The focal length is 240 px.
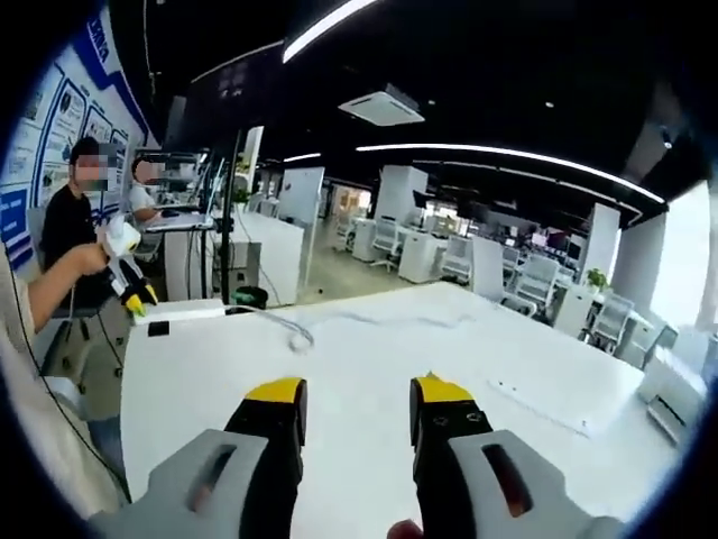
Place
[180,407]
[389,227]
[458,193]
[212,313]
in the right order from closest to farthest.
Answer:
[180,407], [212,313], [389,227], [458,193]

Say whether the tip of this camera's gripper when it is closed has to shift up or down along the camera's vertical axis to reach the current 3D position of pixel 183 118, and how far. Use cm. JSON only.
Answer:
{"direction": "up", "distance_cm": 82.0}

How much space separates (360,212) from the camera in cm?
508.1

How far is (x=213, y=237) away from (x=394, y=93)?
8.534ft

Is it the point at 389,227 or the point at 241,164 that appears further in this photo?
the point at 389,227

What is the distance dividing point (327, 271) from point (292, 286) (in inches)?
52.10

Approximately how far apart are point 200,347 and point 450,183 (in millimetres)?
5547

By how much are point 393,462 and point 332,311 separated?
16.36 inches

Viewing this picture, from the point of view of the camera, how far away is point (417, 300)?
2.580 feet

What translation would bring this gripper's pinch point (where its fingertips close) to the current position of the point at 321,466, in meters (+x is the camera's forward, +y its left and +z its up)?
(0.069, 0.052, -0.160)

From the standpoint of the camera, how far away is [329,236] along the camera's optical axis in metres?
5.09

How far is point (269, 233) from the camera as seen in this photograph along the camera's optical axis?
6.079ft

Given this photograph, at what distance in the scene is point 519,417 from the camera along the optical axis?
0.28 meters

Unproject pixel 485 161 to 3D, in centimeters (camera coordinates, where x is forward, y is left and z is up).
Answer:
(402.8, -266.1, 234.2)

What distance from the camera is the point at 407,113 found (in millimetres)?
2666

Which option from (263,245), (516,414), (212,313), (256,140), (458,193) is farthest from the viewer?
(458,193)

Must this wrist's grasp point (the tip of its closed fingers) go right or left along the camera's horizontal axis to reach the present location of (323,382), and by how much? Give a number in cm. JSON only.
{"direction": "left", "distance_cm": 6.5}

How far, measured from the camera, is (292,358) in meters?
0.38

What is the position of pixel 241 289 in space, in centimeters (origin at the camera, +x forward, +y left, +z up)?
(167.0, 89.6, -12.3)

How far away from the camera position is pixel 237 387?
282 millimetres

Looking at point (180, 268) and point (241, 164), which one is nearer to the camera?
point (180, 268)

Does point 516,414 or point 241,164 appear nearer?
point 516,414

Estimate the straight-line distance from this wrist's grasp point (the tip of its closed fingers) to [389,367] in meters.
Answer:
0.31

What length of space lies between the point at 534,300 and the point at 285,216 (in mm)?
3180

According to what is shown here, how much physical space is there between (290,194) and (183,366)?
269.8 cm

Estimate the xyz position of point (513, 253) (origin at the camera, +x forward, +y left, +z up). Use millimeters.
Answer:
(4325, -3366, 433)

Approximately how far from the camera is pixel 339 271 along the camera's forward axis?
3.57 metres
